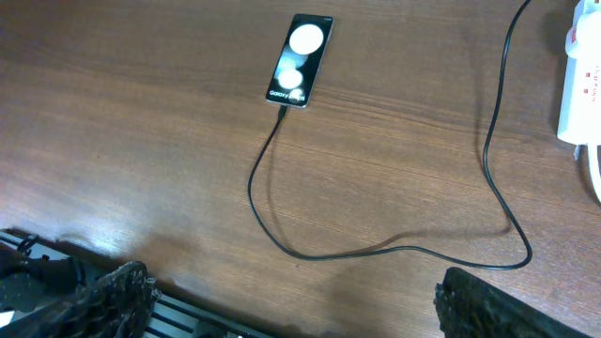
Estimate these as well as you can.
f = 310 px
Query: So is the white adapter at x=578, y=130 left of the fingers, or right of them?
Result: Right
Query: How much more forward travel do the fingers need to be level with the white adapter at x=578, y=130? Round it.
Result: 11 inches
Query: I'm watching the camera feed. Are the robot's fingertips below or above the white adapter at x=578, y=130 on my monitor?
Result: Below
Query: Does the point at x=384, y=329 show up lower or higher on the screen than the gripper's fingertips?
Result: Lower
